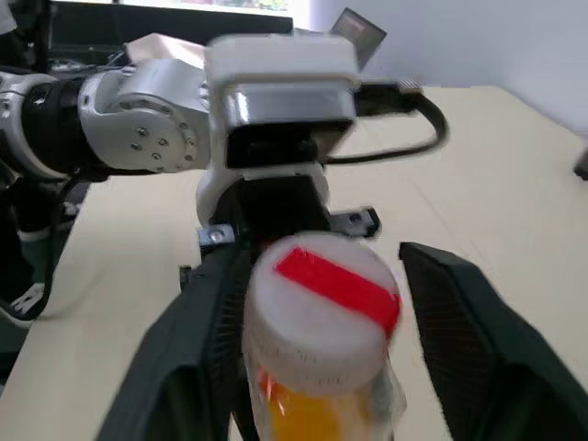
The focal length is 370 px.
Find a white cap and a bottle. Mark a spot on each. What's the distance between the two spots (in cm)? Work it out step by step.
White cap: at (317, 344), depth ≈ 7.8 cm
Bottle: at (323, 299), depth ≈ 8.5 cm
Offset across the image ≈ 0.8 cm
Depth offset = 8.5 − 7.8 = 0.7 cm
Straight-line distance = √(offset across the image² + depth offset²) = √(0.8² + 0.7²) = 1.1 cm
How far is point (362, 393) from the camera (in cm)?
8.9
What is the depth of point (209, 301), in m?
0.07
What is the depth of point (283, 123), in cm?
10.6
